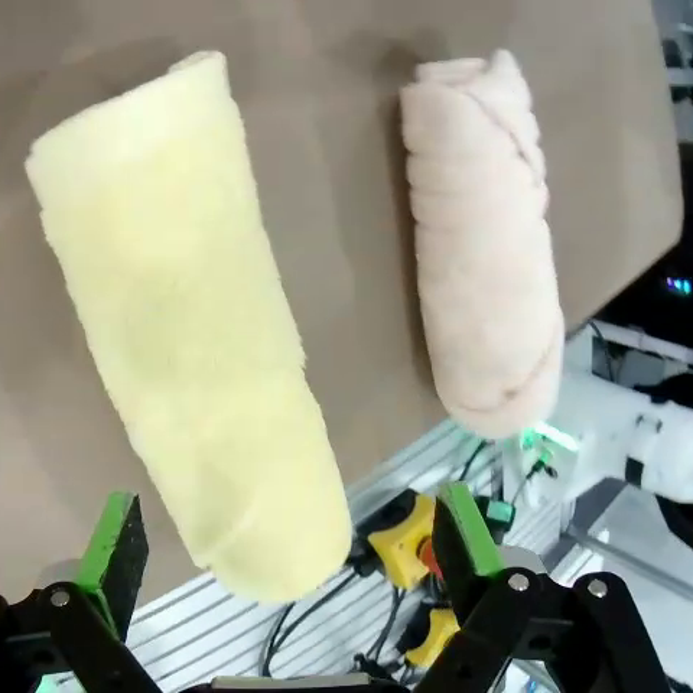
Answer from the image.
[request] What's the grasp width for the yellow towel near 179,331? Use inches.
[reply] 3.0 inches
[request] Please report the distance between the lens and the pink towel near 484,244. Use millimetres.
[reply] 250 millimetres
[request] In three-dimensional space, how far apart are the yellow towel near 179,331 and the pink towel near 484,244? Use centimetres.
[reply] 16.6 centimetres
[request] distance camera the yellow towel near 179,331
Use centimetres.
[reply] 17.1 centimetres
